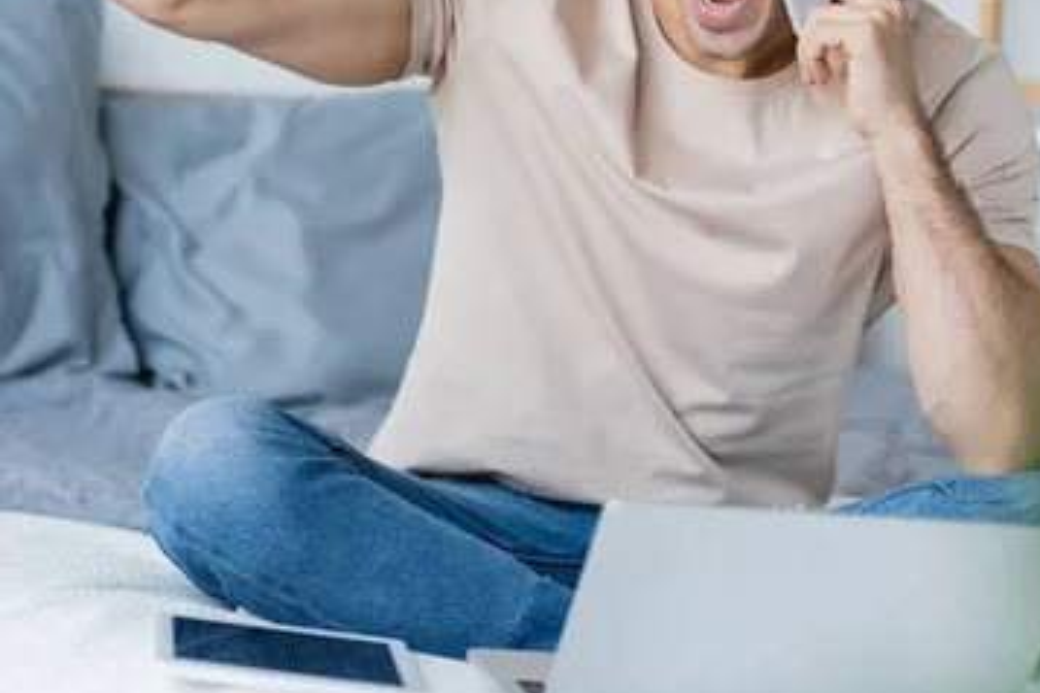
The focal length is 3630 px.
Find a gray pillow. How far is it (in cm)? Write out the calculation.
Pixel: (275, 240)
Edges: (115, 219), (429, 257)
Size in the image = √((429 - 115)² + (257 - 219)²) = 316 px
Physical size ≈ 33.8 cm
Distance = focal length · physical size / size in the image = 3630 · 33.8 / 316 = 388.3 cm
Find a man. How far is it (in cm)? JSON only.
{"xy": [613, 179], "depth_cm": 280.9}
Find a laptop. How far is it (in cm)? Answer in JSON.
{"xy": [796, 624], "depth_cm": 204.7}
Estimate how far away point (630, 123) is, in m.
2.840
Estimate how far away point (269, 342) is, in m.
3.784
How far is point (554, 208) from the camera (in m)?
2.802
